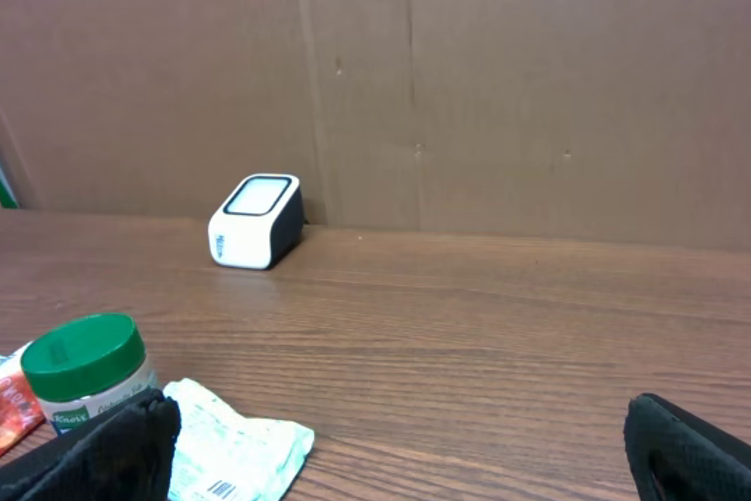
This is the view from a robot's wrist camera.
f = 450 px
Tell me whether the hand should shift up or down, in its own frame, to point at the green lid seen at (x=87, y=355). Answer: Down
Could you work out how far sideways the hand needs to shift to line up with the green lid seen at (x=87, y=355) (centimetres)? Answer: Left 20.7 cm
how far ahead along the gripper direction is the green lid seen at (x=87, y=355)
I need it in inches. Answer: 6.2 in
